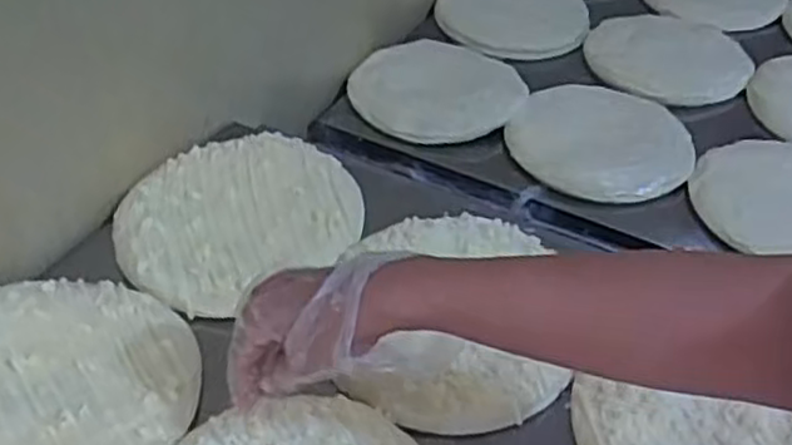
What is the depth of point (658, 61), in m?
1.084
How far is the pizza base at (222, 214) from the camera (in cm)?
72.9
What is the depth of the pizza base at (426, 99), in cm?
101.9
